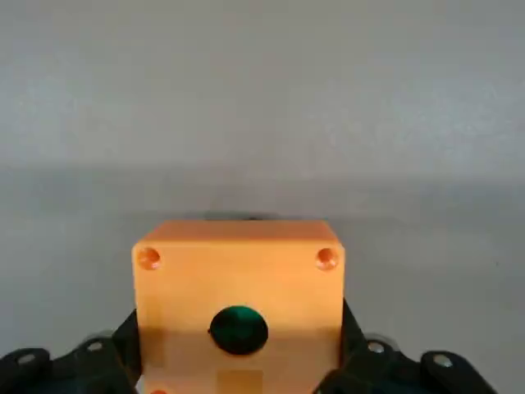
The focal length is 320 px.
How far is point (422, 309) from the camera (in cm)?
21.4
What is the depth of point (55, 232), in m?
0.206
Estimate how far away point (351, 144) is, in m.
0.199
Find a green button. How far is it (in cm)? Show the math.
Pixel: (239, 329)
Opposite edges: (208, 330), (267, 330)
Size in the image = 267 − 208 = 59 px
Physical size ≈ 2.3 cm
Depth = focal length × physical size / size in the image = 320 × 2.3 / 59 = 12.5 cm
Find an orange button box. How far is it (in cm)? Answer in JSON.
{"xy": [238, 287], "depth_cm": 11.9}
